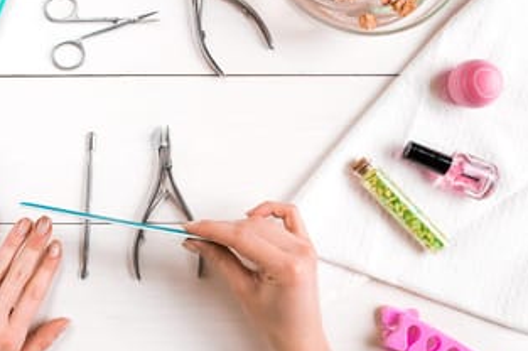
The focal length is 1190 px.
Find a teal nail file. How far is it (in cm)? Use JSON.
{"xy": [112, 220], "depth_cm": 88.6}
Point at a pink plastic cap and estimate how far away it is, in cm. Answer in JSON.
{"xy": [474, 83], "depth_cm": 92.0}
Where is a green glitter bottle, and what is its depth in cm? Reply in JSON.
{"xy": [398, 206], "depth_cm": 93.6}
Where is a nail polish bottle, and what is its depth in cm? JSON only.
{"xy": [456, 171], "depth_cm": 93.3}
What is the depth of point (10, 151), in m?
0.969
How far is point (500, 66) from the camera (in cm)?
94.0
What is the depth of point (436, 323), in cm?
95.6
